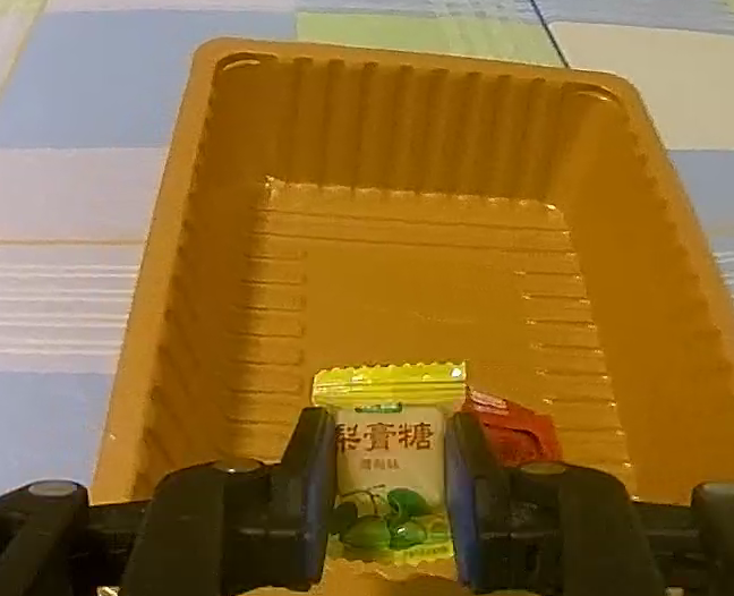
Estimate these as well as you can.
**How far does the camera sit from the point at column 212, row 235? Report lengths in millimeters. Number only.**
325

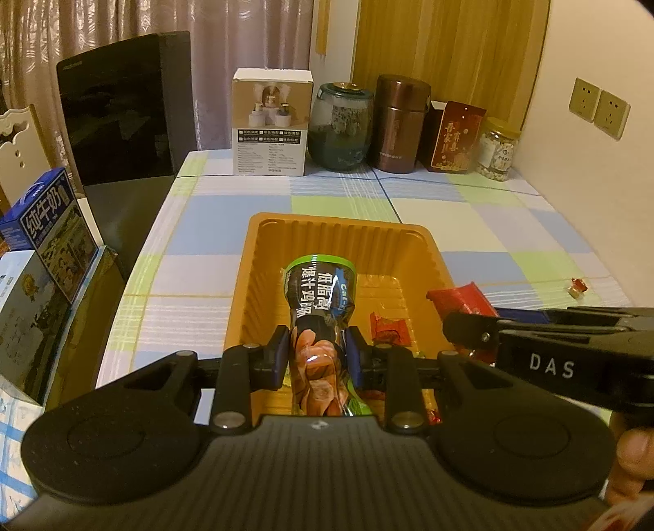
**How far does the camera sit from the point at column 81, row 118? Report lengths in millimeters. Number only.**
534

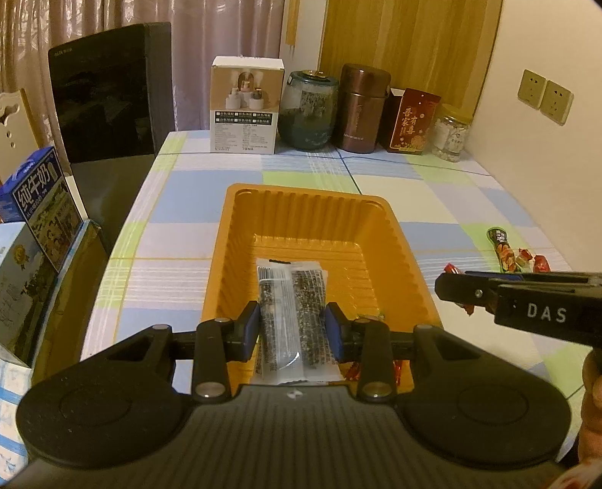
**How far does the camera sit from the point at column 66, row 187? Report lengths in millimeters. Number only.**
600

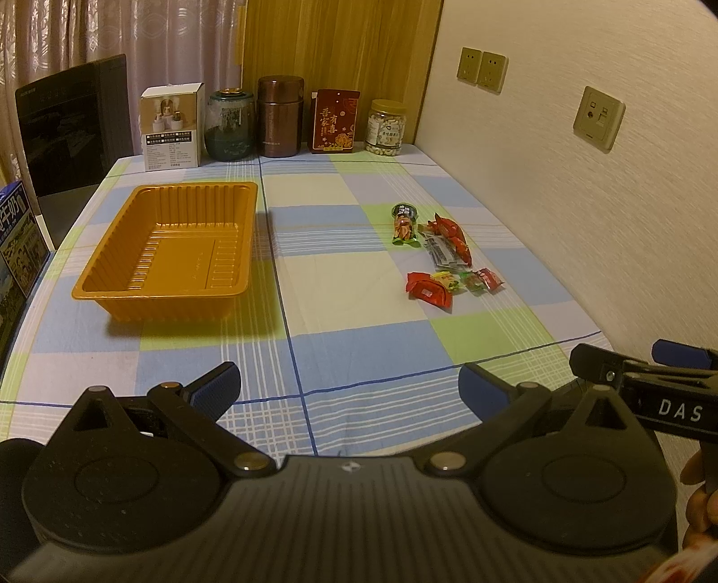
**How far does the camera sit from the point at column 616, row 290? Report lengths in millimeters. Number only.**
400

